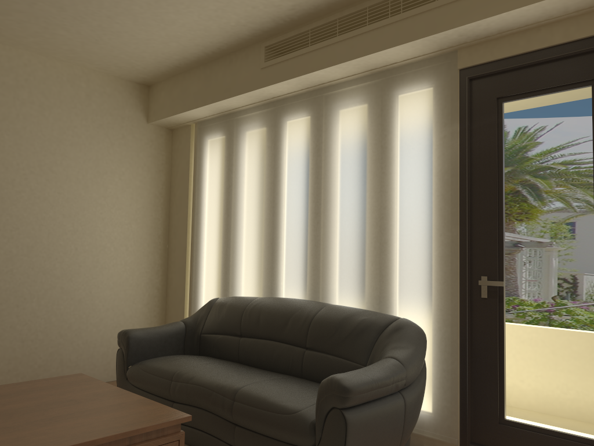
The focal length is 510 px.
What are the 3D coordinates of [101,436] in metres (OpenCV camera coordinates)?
(-0.80, 0.88, 2.12)

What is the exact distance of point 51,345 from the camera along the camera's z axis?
4.62m

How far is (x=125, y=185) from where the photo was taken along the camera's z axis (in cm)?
518

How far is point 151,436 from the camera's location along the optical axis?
91.0 inches

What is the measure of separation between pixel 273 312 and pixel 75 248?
2189 millimetres

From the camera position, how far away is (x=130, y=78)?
5.17 metres

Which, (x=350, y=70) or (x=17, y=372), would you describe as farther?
(x=17, y=372)

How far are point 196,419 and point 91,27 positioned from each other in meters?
3.04

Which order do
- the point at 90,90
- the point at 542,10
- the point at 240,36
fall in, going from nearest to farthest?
the point at 542,10 < the point at 240,36 < the point at 90,90

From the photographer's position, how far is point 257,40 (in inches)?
166

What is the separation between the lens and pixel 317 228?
4.04 metres

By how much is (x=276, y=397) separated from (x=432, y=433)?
1.11 metres

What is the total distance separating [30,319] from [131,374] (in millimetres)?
1315

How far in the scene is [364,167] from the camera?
3.77m

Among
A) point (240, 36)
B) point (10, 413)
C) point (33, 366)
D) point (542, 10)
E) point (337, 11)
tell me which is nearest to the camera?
point (10, 413)

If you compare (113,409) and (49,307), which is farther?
(49,307)

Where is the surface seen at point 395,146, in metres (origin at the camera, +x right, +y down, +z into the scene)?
(0.69, -0.54, 3.59)

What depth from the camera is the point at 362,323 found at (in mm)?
3281

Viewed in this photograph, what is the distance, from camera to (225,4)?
362cm

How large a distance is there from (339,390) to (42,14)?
3.43 metres

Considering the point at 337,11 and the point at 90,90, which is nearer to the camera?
the point at 337,11

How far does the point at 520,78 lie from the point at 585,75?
1.16 feet

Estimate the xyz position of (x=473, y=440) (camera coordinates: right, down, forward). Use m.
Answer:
(1.07, 1.32, 3.13)
